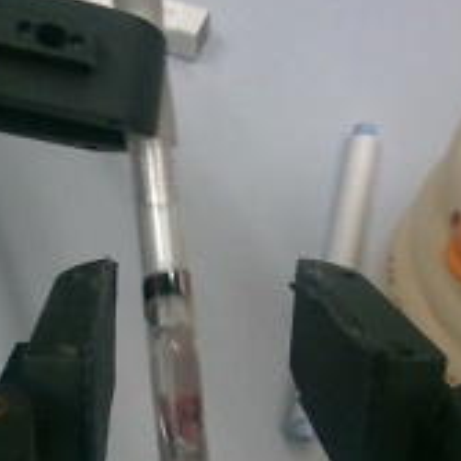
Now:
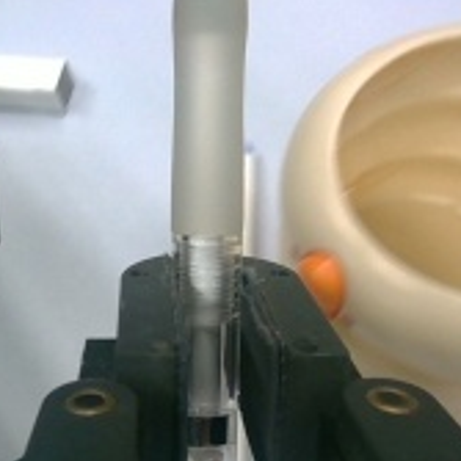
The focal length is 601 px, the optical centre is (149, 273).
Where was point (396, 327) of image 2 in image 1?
out of view
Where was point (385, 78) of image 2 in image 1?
out of view
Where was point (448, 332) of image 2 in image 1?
out of view
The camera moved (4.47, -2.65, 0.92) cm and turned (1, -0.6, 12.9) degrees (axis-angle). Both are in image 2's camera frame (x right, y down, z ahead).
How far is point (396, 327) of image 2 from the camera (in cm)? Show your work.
Match in image 1: out of view, so can't triangulate
Depth by eye ≈ 14.2 cm
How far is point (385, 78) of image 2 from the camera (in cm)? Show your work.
Match in image 1: out of view, so can't triangulate
Depth by eye ≈ 17.0 cm
